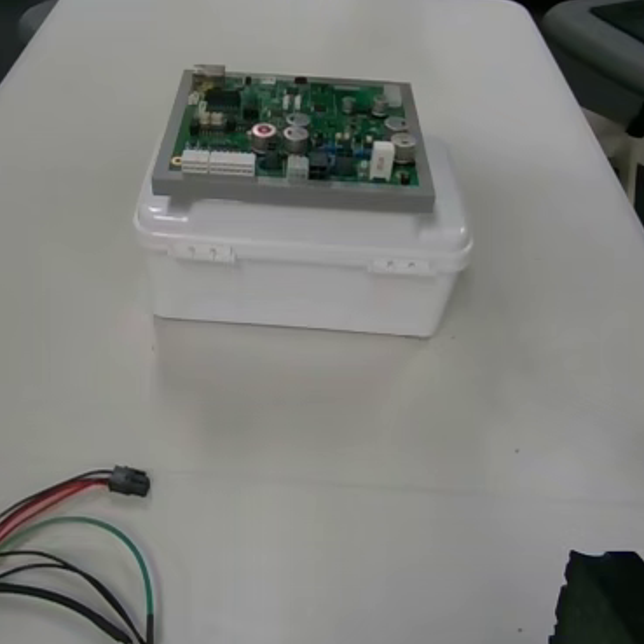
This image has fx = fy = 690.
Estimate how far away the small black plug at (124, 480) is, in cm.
44.9
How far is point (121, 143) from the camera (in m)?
0.76
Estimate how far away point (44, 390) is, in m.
0.52
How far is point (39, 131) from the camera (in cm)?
77.1
